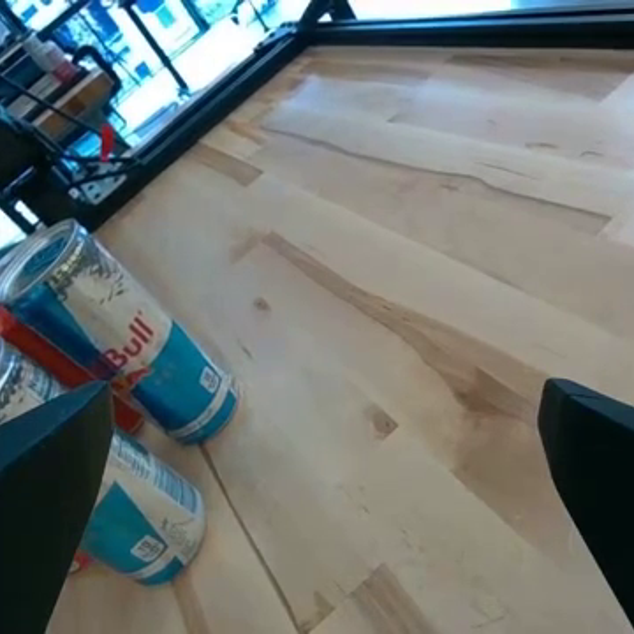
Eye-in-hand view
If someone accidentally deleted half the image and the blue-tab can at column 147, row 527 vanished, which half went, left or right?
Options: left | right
left
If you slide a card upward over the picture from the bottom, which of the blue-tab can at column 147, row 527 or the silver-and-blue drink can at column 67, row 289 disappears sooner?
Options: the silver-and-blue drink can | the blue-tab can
the blue-tab can
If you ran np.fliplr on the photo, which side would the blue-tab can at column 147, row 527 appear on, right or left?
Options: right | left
right
